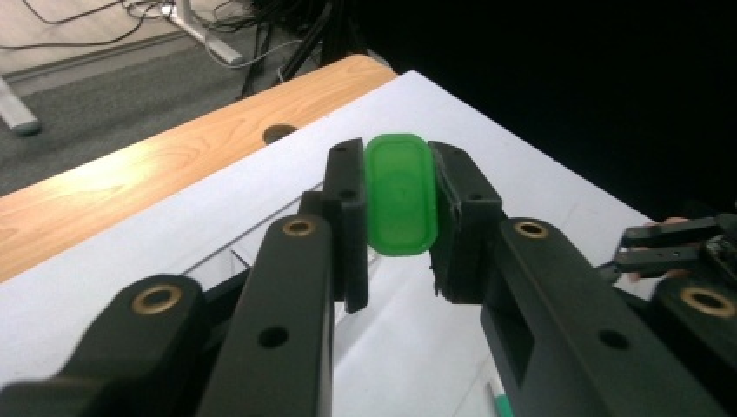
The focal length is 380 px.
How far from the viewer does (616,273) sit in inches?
10.68

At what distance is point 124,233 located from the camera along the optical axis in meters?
0.306

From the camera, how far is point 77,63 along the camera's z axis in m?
1.374

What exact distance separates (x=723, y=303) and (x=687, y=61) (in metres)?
0.856

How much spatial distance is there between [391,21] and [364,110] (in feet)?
2.645

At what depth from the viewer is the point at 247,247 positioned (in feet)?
0.719

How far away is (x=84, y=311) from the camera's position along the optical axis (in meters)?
0.262

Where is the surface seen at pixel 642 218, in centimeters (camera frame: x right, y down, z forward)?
(35.5, 1.3, 48.1)

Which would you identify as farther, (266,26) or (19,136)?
(266,26)

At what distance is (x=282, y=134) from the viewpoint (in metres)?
0.455

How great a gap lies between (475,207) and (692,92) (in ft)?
2.835

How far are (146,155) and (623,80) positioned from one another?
85.9 cm

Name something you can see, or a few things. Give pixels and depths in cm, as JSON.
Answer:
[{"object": "green-capped glue stick", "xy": [400, 193], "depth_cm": 9.6}]

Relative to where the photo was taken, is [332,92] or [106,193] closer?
[106,193]

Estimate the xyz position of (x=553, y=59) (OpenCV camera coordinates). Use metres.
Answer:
(0.416, -0.329, 0.832)

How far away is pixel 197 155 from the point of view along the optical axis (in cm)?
40.4

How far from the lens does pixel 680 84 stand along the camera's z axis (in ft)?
2.285

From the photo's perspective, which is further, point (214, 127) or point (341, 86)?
point (341, 86)
